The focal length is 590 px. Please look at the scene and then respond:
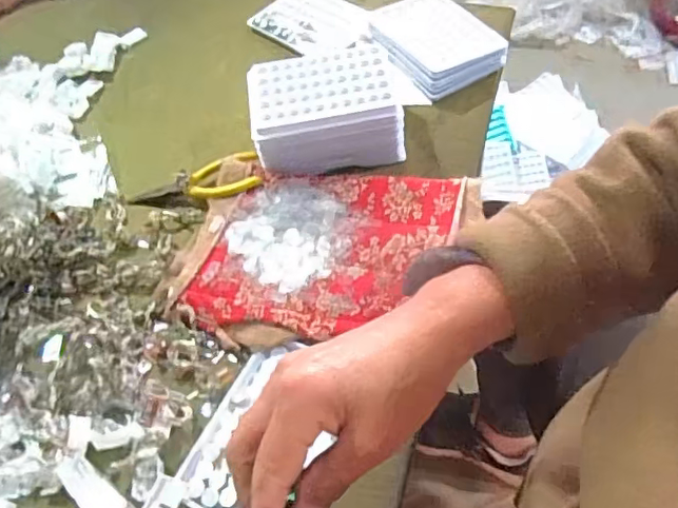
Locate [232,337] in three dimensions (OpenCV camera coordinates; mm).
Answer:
(-78, 62, 446)

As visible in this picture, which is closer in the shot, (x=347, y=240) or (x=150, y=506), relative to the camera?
(x=150, y=506)

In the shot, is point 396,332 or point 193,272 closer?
point 396,332

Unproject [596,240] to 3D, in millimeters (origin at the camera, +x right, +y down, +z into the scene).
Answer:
(135, -7, 300)

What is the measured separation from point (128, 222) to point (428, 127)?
0.291 m

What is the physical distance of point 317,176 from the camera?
1.718 feet

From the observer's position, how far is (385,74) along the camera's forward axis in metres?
0.518

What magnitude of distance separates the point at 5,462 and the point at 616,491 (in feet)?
1.267

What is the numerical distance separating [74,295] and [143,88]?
0.264 metres

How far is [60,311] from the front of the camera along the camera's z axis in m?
0.477

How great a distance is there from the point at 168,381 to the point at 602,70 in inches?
59.50

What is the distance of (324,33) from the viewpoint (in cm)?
65.5

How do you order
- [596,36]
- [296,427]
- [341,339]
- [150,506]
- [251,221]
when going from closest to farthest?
[296,427] < [341,339] < [150,506] < [251,221] < [596,36]

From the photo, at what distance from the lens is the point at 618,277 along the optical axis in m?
0.306

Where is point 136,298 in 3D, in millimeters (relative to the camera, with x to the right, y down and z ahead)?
(-165, 37, 499)

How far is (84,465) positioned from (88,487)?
0.016 meters

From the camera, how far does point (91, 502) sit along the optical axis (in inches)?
15.19

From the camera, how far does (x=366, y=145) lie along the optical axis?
521 mm

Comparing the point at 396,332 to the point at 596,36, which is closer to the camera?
the point at 396,332

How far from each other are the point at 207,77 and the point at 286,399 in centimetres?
48.0

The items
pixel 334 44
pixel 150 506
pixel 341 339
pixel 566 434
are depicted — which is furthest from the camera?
pixel 334 44

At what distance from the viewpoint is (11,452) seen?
42.5 centimetres

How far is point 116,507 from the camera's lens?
381mm
